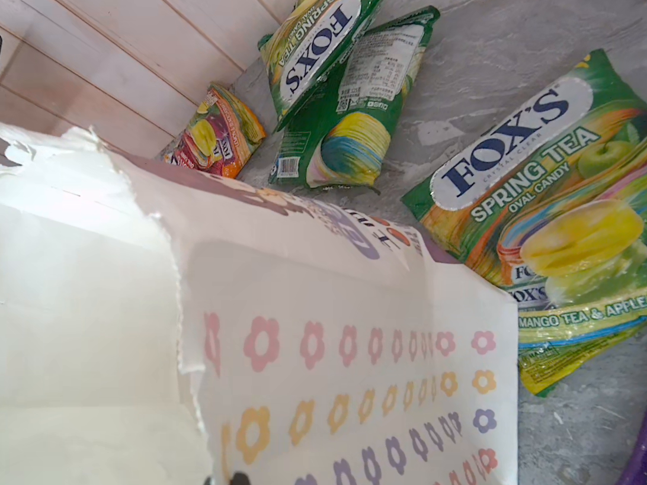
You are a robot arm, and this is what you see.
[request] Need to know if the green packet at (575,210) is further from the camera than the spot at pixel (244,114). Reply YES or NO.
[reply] NO.
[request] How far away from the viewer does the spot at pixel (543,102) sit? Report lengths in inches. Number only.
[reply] 11.6
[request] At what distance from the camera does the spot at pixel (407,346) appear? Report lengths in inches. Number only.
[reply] 6.6
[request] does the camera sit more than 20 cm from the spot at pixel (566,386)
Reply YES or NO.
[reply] YES.
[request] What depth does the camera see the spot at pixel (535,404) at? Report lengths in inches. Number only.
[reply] 11.0
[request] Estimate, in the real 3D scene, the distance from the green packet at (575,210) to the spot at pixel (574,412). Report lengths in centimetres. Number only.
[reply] 11.0
